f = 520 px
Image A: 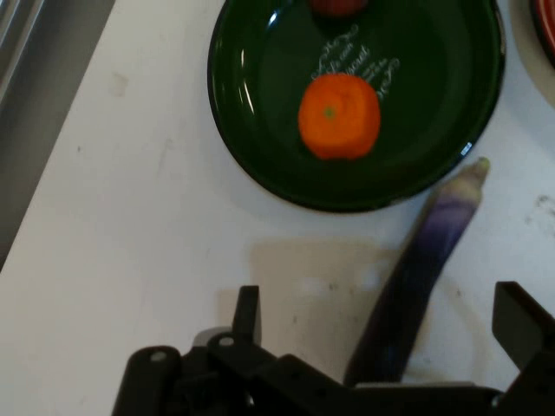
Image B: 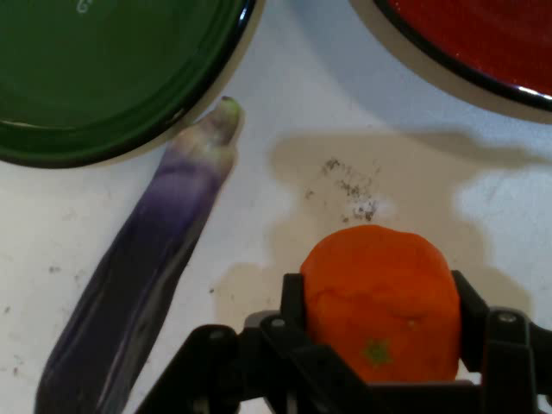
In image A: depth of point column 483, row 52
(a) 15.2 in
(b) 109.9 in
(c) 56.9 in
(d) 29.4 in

a

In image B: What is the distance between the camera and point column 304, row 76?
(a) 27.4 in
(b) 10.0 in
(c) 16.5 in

b

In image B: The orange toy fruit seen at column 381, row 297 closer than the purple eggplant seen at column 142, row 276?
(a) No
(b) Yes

b

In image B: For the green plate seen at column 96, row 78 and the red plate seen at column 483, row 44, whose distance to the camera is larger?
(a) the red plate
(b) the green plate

b

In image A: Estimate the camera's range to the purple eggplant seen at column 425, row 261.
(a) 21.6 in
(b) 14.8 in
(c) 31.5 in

b

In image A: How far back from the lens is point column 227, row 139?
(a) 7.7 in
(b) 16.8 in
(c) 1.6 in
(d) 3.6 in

b

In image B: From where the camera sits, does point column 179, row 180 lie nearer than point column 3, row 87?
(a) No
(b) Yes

b

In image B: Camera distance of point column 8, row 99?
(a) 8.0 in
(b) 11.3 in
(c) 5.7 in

b

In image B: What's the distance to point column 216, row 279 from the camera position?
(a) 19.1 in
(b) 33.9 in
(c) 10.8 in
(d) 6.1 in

c

